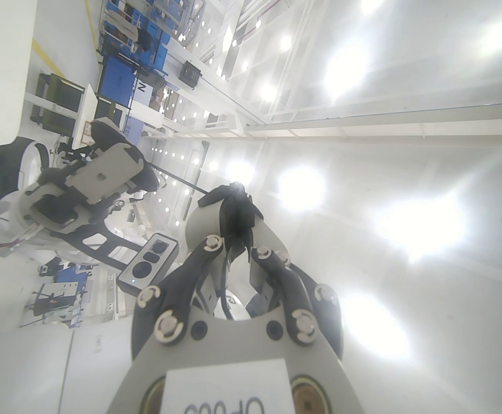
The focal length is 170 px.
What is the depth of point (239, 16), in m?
4.843
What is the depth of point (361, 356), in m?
1.898
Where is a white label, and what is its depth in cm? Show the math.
Location: (257, 387)
Opposite edges: (165, 386), (290, 386)
Size in the image = 290 − 165 = 125 px
True size ≈ 3.6 cm
Depth = focal length × true size ÷ size in the image = 170 × 3.6 ÷ 125 = 4.9 cm
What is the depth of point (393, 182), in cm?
201.0
